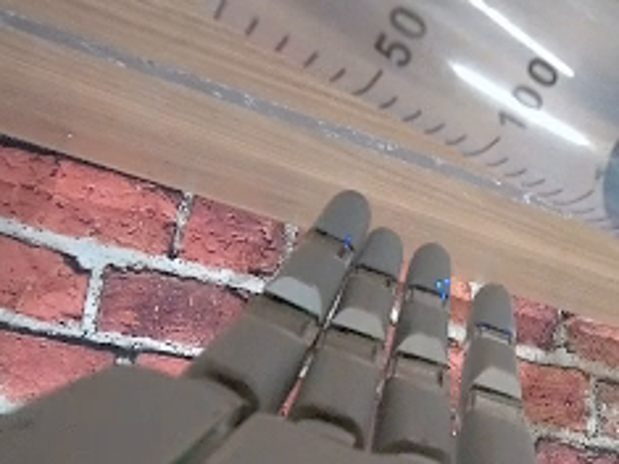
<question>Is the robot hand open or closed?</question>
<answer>The hand is open, with its fingers stretched out.</answer>
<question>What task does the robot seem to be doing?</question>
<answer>Reaching toward a clear object with markings</answer>
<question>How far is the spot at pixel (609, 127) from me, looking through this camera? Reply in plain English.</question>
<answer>Estimated at 12.8 cm.</answer>
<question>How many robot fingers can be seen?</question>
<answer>Four fingers</answer>
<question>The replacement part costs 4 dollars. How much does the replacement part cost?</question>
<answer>The replacement part costs 4 dollars.</answer>
